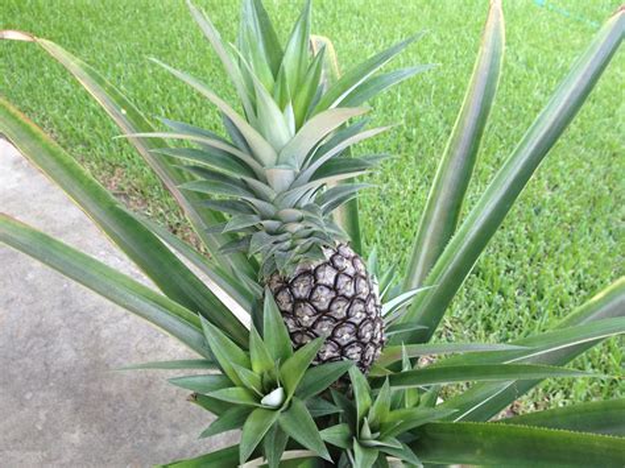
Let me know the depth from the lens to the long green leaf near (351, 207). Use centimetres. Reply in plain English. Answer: The long green leaf near (351, 207) lies at roughly 110.2 centimetres from the camera.
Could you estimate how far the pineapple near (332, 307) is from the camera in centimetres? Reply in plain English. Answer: The camera depth at the pineapple near (332, 307) is 93.2 centimetres.
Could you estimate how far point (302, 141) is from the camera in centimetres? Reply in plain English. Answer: The camera is separated from point (302, 141) by 86.3 centimetres.
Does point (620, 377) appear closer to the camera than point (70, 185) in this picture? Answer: no
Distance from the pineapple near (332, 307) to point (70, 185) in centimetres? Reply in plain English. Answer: The distance of point (70, 185) from the pineapple near (332, 307) is about 31.2 centimetres.
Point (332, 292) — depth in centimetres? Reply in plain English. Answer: Point (332, 292) sits 92.8 centimetres from the camera.
